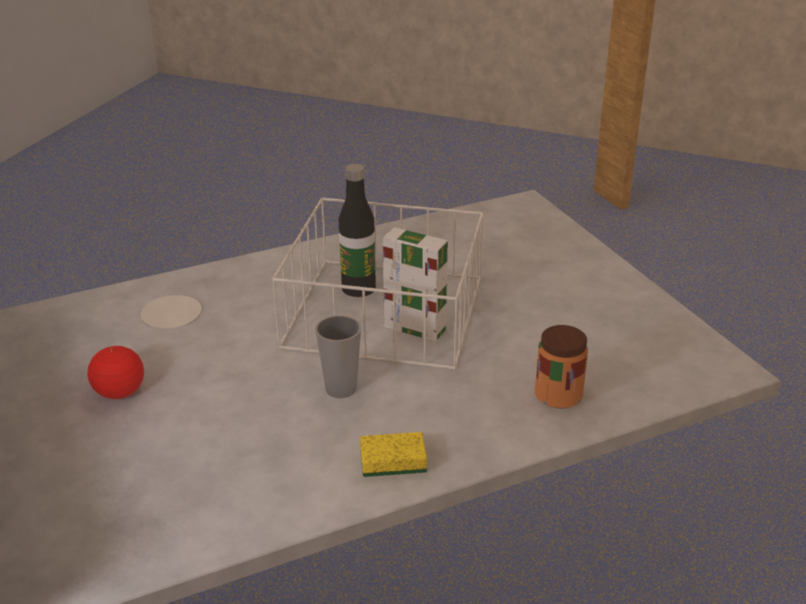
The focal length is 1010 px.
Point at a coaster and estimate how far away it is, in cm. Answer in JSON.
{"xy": [171, 312], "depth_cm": 169.3}
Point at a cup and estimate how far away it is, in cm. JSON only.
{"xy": [339, 354], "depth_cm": 144.9}
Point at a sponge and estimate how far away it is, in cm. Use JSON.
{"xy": [393, 454], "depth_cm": 135.6}
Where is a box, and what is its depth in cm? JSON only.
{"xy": [418, 274], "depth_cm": 157.1}
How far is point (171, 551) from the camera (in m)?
1.247
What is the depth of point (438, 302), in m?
1.591
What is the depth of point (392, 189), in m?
4.021
